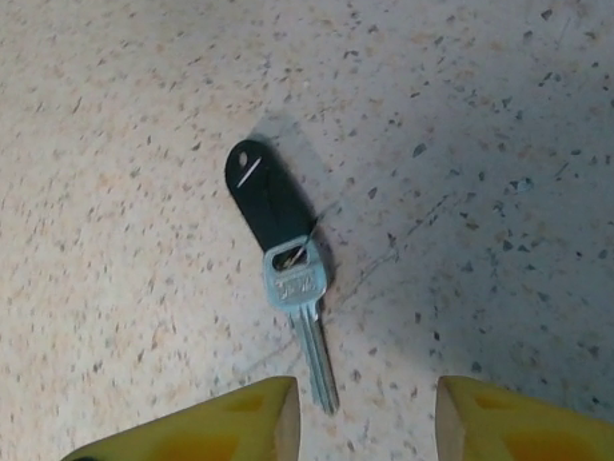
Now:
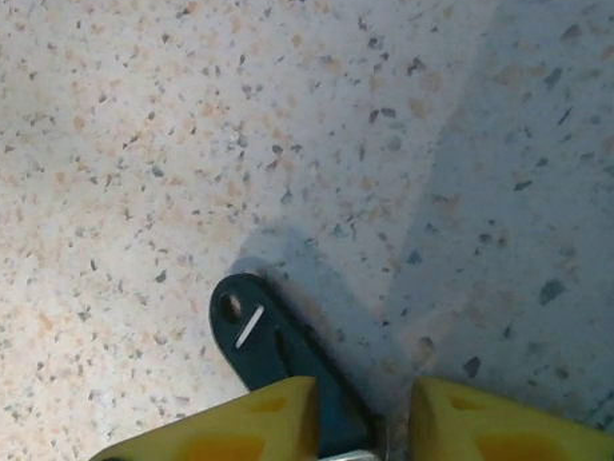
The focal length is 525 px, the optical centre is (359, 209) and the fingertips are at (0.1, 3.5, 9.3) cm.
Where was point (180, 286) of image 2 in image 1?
[208, 152]
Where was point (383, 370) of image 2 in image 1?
[323, 197]
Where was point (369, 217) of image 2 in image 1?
[333, 109]
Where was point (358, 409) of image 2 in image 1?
[305, 219]
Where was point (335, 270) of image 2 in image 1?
[308, 140]
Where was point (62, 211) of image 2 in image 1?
[133, 105]
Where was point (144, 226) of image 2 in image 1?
[192, 114]
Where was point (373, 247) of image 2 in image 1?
[332, 128]
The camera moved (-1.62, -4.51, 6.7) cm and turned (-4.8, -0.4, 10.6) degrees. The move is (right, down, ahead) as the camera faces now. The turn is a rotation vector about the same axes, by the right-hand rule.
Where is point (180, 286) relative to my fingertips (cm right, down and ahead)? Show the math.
Match in image 1: (208, 152)
Lens distortion: small
With the camera's turn undone = (208, 152) rotated by (4.8, 0.4, -10.6) degrees = (198, 136)
Shift in y = 136 - 286 = -150 px
Pixels from centre = 136 - 209 = -73 px
Depth = (focal length · move down - pixels from centre · move ahead) / shift = (525 · (-4.51) - (-73) · 6.7) / (-150) = (-2367.75 - (-489.1)) / (-150) = -1878.65 / (-150) = 12.5 cm
Right of the camera = (x - centre x) · depth / focal length = (180 - 359) · 12.5 / 525 = -4.3 cm
Down from the camera = (y - centre y) · depth / focal length = (286 - 209) · 12.5 / 525 = 1.8 cm
Offset = (right, down, depth) - fingertips = (-4.3, 1.8, 12.5) - (0.1, 3.5, 9.3) = (-4.4, -1.7, 3.2) cm
Between the fingers? no
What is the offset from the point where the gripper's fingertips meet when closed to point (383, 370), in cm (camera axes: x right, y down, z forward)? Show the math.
Match in image 1: (323, 197)
Lens distortion: small
With the camera's turn undone = (323, 197) rotated by (4.8, 0.4, -10.6) degrees = (321, 160)
Shift in y = 160 - 370 = -210 px
Pixels from centre = 160 - 209 = -49 px
Depth = (focal length · move down - pixels from centre · move ahead) / shift = (525 · (-4.51) - (-49) · 6.7) / (-210) = (-2367.75 - (-328.3)) / (-210) = -2039.45 / (-210) = 9.7 cm
Right of the camera = (x - centre x) · depth / focal length = (383 - 359) · 9.7 / 525 = 0.4 cm
Down from the camera = (y - centre y) · depth / focal length = (370 - 209) · 9.7 / 525 = 3.0 cm
Offset = (right, down, depth) - fingertips = (0.4, 3.0, 9.7) - (0.1, 3.5, 9.3) = (0.3, -0.5, 0.4) cm
Between the fingers? maybe
